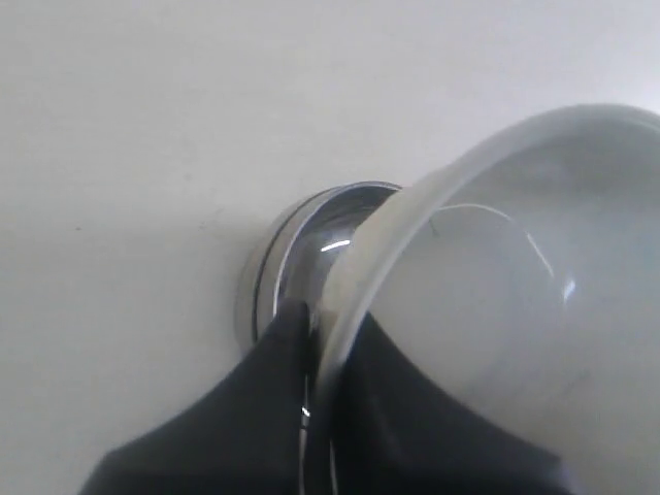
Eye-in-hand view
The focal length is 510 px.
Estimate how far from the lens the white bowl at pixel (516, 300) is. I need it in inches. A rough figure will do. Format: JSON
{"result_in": 7}
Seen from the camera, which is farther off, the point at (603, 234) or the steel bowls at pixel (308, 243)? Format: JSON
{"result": "steel bowls at pixel (308, 243)"}
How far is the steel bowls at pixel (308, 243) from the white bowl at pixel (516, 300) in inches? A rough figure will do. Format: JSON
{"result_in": 5}
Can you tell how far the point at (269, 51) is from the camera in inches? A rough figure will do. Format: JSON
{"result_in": 14}
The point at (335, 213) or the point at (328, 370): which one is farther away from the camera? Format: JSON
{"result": "point at (335, 213)"}
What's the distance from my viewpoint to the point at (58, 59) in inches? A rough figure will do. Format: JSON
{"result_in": 11}
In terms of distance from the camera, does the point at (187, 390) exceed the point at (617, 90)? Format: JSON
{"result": false}
